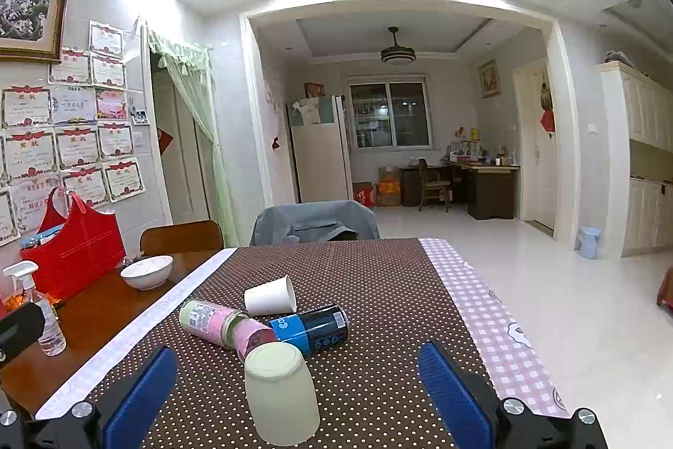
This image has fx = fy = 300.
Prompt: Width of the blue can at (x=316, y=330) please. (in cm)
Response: Close to 5.9 cm.

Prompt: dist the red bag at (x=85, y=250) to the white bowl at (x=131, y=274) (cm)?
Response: Around 27.2 cm, point to point.

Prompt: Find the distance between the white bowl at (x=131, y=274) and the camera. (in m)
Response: It's roughly 0.815 m from the lens.

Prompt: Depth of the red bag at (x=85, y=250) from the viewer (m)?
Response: Estimated at 0.883 m.

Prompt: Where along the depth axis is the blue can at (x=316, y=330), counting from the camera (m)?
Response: Close to 0.423 m.

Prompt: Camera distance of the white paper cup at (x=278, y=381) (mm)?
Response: It's 269 mm away.

